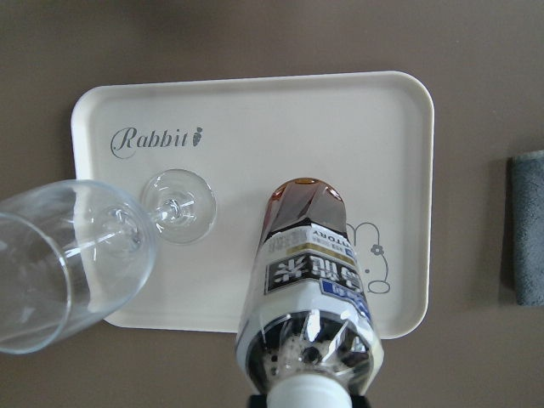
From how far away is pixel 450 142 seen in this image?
0.32 meters

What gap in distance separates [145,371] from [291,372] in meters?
0.30

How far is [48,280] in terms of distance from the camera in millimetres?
161

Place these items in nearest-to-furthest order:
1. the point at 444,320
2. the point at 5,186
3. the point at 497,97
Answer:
the point at 497,97, the point at 444,320, the point at 5,186

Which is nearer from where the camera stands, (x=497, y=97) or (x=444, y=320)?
(x=497, y=97)

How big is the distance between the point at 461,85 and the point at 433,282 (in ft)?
0.54

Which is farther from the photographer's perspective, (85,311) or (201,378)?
(201,378)

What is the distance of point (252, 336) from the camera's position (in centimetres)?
15.3

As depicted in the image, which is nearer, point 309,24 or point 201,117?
point 309,24

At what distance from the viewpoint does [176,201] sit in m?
0.35

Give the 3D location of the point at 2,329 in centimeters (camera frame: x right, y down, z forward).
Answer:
(-11.8, 5.5, 17.1)

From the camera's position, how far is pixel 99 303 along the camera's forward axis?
17.8cm

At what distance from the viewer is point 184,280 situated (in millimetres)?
366

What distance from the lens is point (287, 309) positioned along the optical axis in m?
0.15

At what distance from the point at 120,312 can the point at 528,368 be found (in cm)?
37.0

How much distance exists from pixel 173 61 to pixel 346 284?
259mm

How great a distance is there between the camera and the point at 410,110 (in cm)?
31.6

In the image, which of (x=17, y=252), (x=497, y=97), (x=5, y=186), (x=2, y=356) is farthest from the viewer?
(x=2, y=356)

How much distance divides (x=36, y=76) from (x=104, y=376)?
0.30 metres

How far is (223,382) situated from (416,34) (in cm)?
35.0

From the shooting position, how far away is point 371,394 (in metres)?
0.36

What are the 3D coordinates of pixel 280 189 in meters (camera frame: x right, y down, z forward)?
(0.006, -0.010, 0.294)

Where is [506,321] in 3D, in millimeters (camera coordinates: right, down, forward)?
(197, 101, 331)
